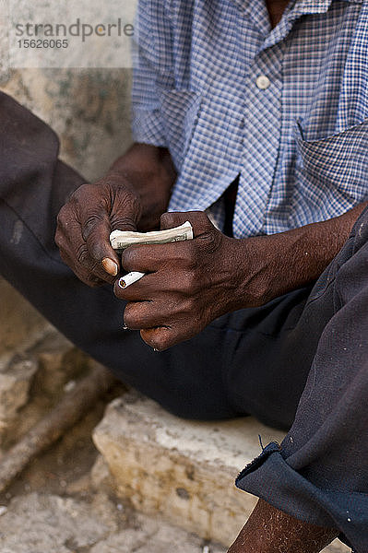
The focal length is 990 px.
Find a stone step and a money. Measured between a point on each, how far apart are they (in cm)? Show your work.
Stone step: pixel (181, 465), depth ≈ 100.7 cm
Money: pixel (150, 237), depth ≈ 82.6 cm
Difference across the image ≈ 22.8 cm
Depth difference = 100.7 − 82.6 = 18.1 cm
Distance = √(difference across the image² + depth difference²) = √(22.8² + 18.1²) = 29.1 cm
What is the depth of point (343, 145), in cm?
97.8
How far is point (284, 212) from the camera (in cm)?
104.5
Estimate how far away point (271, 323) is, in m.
0.925
